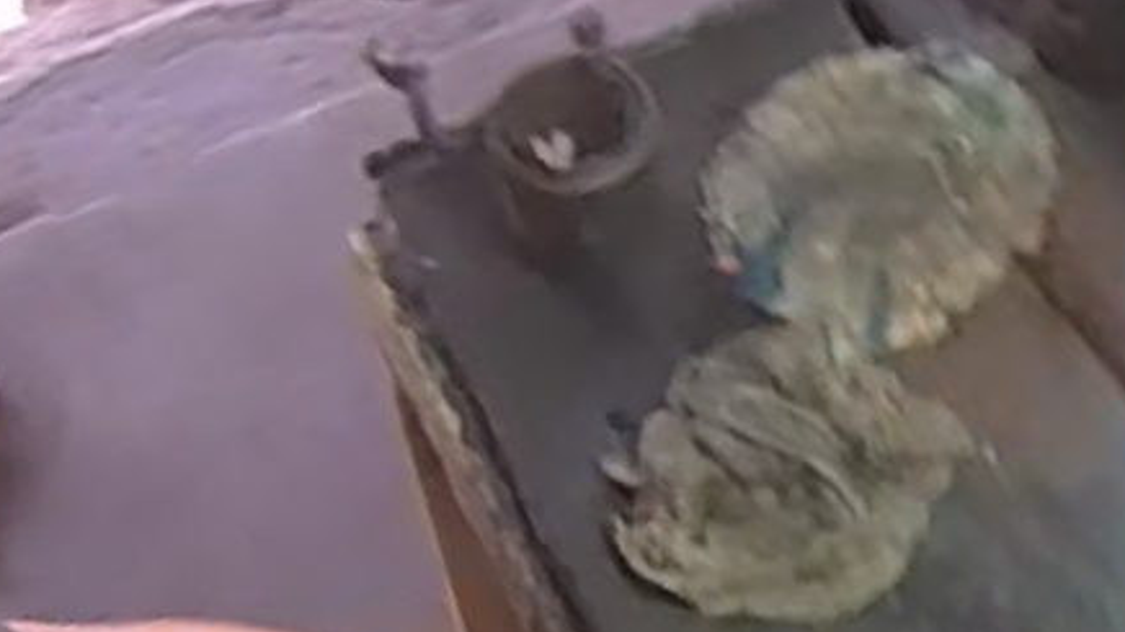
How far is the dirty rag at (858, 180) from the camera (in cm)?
98.2
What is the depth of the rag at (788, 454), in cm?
88.0
